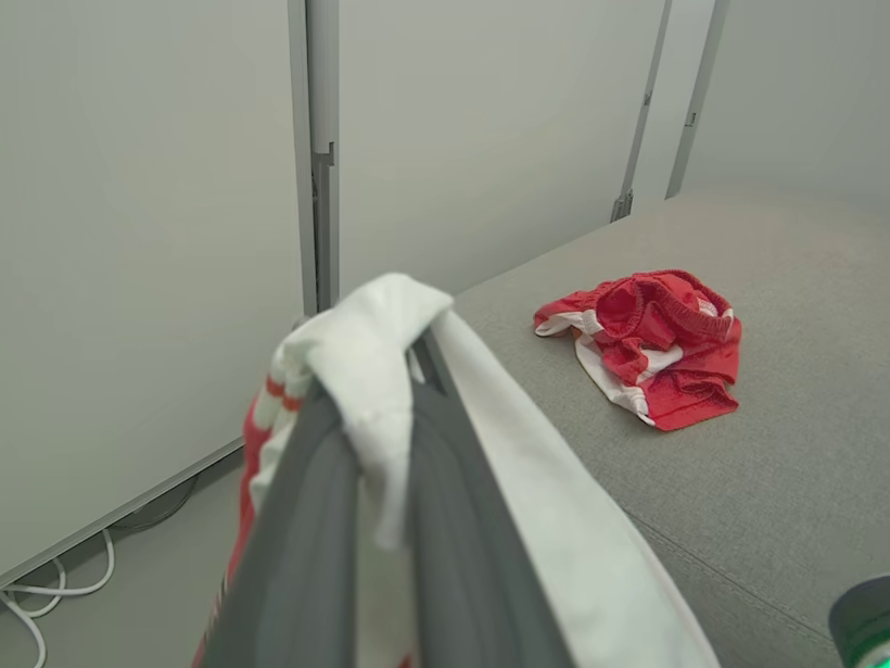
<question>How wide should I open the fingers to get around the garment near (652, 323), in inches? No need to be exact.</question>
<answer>5 inches</answer>
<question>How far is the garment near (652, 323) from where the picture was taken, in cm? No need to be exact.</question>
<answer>49 centimetres</answer>
